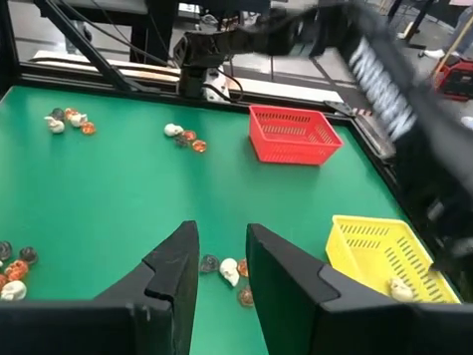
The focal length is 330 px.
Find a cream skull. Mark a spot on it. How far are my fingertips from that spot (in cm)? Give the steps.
Where the fingertips would meet: at (224, 236), depth: about 10.9 cm
Cream skull: at (15, 289), depth: about 32.5 cm
Ahead = object depth - fingertip depth = 32.5 - 10.9 = 21.6 cm
Right of the fingertips: about -19.0 cm
Down from the fingertips: about 9.1 cm
Straight-line distance = sqrt(ahead^2 + right^2 + down^2) = sqrt(21.6^2 + (-19.0)^2 + 9.1^2) = 30.2 cm
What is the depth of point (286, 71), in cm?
313.8
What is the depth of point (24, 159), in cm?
49.1
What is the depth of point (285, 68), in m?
3.176
